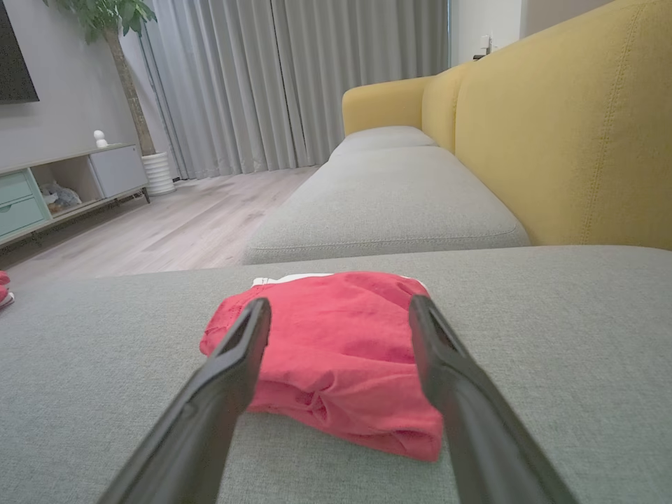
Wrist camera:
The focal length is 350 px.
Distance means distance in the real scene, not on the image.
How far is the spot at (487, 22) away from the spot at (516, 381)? ~2.388 metres
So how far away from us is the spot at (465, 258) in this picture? ~0.423 metres
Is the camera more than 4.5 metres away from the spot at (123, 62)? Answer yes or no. no
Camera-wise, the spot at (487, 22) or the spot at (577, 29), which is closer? the spot at (577, 29)
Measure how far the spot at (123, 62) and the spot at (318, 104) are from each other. ~1.734 metres
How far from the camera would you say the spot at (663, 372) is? ~0.220 metres
